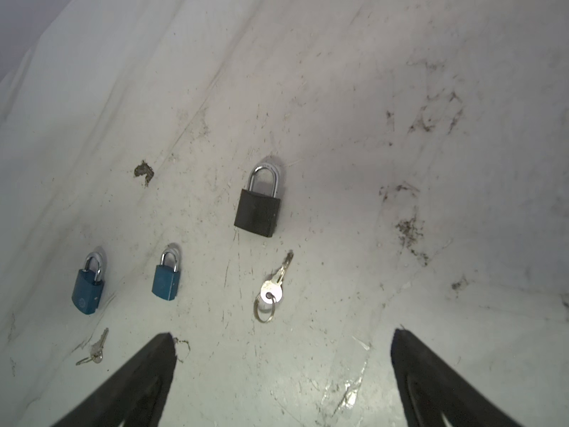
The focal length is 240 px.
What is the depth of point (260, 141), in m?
0.194
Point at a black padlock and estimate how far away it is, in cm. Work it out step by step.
Pixel: (259, 206)
Edge pixels: (241, 194), (280, 203)
Size in pixels = sqrt((280 - 241)^2 + (203 - 194)^2) = 40 px
Actual size ≈ 3.2 cm
Depth = focal length * actual size / size in pixels = 240 * 3.2 / 40 = 19.2 cm
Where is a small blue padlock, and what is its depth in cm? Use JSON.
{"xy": [89, 286], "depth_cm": 26.6}
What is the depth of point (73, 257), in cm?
30.8
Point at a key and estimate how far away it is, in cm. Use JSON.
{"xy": [271, 289], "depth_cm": 18.4}
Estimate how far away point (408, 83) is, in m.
0.150
